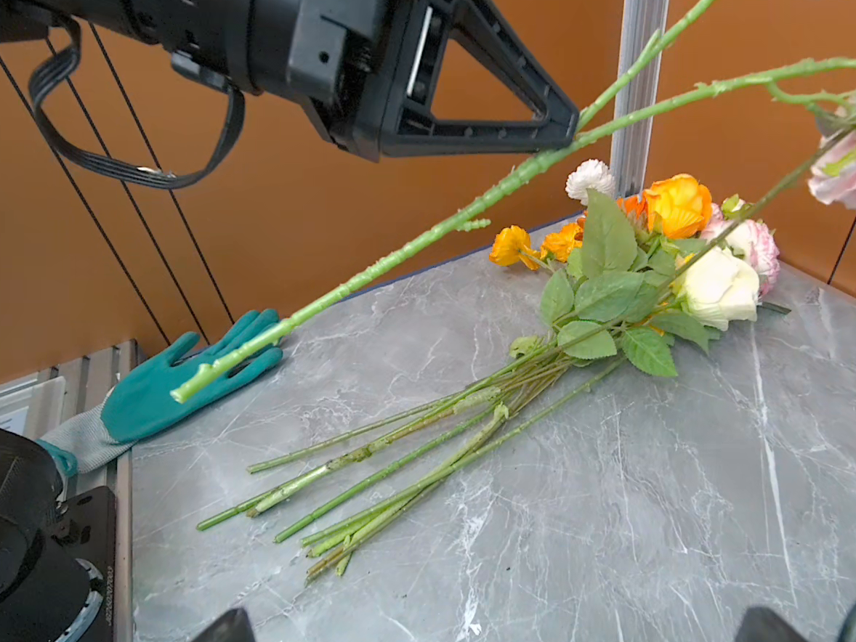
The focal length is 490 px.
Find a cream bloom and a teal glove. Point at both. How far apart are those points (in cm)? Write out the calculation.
Cream bloom: at (718, 286), depth ≈ 43.0 cm
Teal glove: at (93, 437), depth ≈ 45.0 cm
Offset in the image plane ≈ 58.0 cm
Depth offset = 45.0 - 43.0 = 2.0 cm
Straight-line distance = √(offset in the image plane² + depth offset²) = √(58.0² + 2.0²) = 58.0 cm
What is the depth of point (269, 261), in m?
0.601
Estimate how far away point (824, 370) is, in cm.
46.9
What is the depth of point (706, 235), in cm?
50.7
